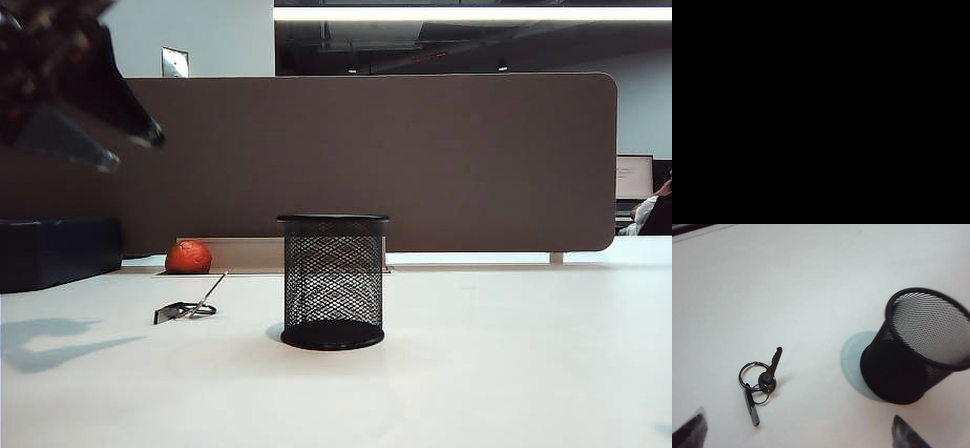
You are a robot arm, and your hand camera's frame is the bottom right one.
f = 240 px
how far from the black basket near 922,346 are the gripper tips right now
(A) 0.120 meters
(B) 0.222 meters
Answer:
(B) 0.222 meters
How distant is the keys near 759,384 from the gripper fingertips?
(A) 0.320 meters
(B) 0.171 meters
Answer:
(B) 0.171 meters
